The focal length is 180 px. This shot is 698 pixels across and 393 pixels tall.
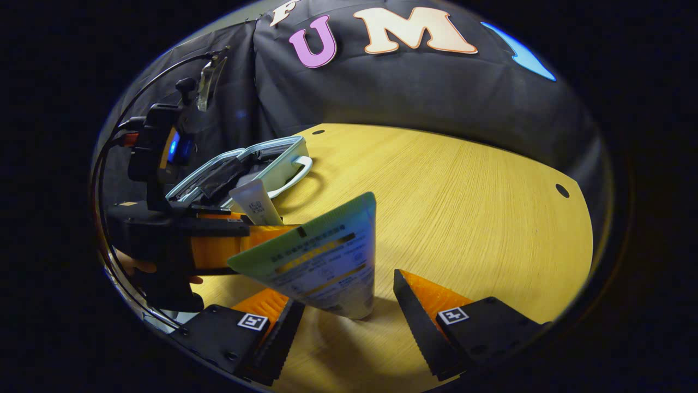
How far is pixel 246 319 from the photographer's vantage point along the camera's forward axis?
0.060 meters

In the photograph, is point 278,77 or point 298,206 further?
point 278,77

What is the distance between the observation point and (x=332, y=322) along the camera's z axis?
0.144 m

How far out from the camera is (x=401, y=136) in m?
0.486

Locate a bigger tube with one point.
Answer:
(322, 258)

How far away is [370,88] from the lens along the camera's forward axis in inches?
20.05

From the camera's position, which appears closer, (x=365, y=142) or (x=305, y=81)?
(x=365, y=142)

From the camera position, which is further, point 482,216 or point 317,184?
point 317,184

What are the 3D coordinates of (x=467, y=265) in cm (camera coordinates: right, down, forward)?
(14.0, 8.7, 16.1)

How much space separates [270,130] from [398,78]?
969mm

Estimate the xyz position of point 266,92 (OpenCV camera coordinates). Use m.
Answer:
(-0.540, -0.802, 0.832)

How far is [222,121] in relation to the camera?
31.97 inches

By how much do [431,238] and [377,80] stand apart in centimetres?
60.0

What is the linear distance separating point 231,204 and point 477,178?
449mm

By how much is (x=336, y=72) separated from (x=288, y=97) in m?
0.376

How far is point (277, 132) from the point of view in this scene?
103.4cm

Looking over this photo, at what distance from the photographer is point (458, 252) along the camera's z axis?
0.179m

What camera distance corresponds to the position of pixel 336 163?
418 mm
